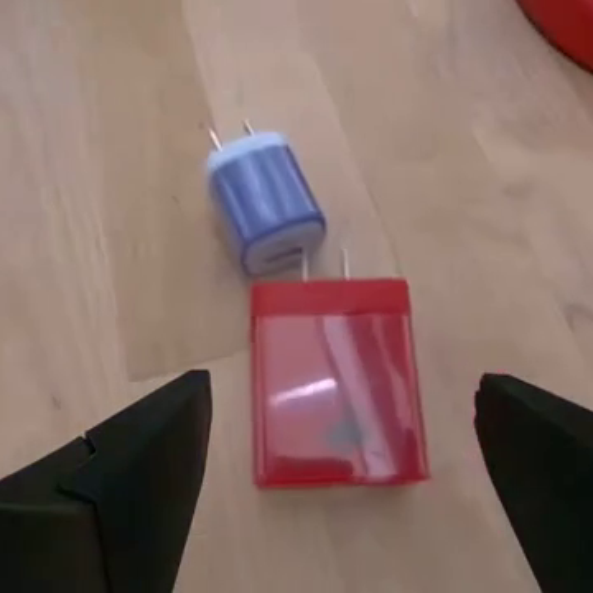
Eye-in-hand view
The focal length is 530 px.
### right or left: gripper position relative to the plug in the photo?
right

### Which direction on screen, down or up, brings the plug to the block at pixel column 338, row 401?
down

